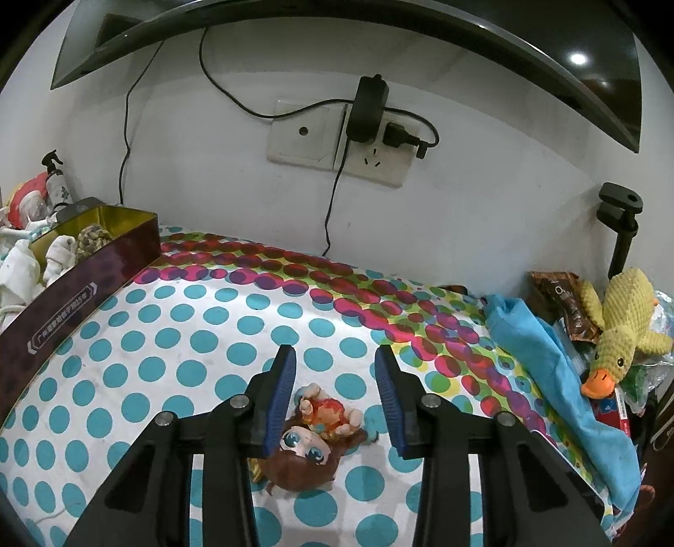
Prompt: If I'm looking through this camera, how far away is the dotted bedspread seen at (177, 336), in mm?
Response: 185 mm from the camera.

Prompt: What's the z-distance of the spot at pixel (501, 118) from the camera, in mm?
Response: 216 mm from the camera.

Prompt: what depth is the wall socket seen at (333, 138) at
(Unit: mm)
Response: 263 mm from the camera.

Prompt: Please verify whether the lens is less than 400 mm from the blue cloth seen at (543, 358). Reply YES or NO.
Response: YES.

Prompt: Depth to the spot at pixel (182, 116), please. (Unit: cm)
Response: I'd say 26.2 cm.

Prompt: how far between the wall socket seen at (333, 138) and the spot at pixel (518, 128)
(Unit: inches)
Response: Approximately 9.2 in.

